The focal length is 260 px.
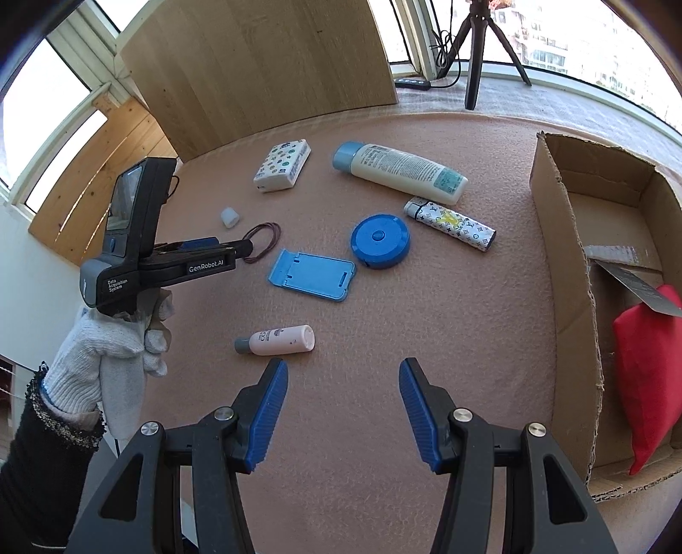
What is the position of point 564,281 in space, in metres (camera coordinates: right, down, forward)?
(0.148, -0.009, 0.129)

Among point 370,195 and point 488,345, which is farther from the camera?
point 370,195

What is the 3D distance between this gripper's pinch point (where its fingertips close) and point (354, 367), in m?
0.062

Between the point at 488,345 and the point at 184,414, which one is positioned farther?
the point at 184,414

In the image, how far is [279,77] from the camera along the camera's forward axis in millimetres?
321

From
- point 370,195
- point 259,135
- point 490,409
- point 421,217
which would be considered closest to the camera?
point 490,409

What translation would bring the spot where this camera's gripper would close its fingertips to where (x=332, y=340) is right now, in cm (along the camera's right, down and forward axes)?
(-0.9, -0.1, 7.4)

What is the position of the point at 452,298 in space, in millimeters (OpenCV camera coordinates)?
(82, 3, 183)

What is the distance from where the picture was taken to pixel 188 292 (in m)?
0.293

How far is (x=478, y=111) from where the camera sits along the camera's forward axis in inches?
10.42

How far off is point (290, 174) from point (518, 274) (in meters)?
0.262

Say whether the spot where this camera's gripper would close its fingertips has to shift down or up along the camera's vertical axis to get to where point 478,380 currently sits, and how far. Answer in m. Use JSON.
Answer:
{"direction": "down", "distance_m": 0.021}

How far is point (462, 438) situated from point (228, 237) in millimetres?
323

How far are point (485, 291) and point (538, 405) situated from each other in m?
0.095

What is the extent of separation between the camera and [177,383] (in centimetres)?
24.0

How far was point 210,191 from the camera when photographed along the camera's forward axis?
38.9 cm

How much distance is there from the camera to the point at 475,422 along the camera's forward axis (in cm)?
6.9

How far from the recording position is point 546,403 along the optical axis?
0.418ft

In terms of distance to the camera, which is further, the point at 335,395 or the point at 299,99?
the point at 299,99

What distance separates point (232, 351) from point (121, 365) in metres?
0.110

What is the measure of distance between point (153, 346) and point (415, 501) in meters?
0.242

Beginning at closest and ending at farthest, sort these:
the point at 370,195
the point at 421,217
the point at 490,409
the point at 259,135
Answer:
the point at 490,409 → the point at 421,217 → the point at 370,195 → the point at 259,135

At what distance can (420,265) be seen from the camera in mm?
203

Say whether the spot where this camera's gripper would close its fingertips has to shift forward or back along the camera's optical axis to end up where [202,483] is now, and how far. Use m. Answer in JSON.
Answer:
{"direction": "back", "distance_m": 0.084}

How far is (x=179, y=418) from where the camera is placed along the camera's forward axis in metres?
0.221

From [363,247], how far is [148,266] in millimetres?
169

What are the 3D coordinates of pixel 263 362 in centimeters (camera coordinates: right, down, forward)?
(-6.8, 5.8, 21.6)
